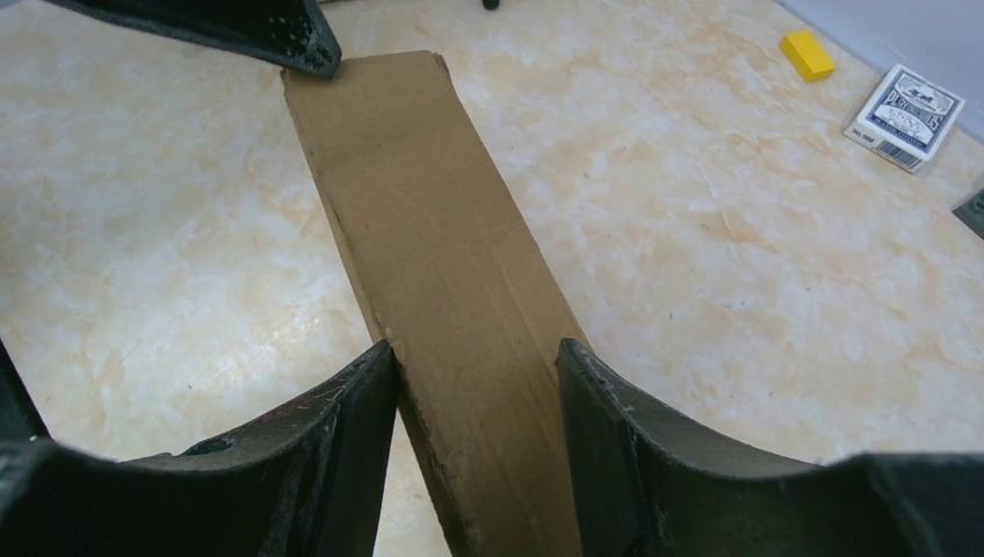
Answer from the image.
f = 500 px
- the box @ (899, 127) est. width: 6.6 centimeters
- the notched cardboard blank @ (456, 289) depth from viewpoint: 15.0 centimeters
